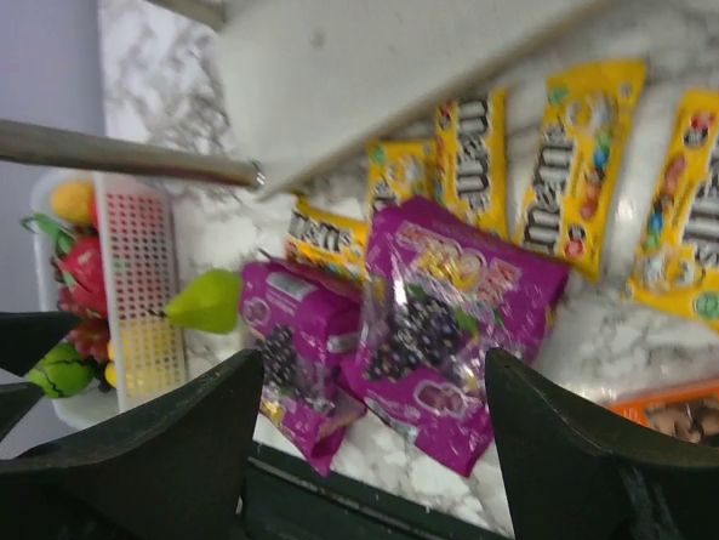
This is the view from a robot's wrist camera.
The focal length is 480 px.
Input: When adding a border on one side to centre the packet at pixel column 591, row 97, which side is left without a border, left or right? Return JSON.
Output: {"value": "left"}
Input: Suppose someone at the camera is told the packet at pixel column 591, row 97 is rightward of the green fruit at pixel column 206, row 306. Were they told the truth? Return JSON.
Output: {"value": "yes"}
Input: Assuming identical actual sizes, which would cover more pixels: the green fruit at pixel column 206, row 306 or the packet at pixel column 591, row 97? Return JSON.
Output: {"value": "the packet"}
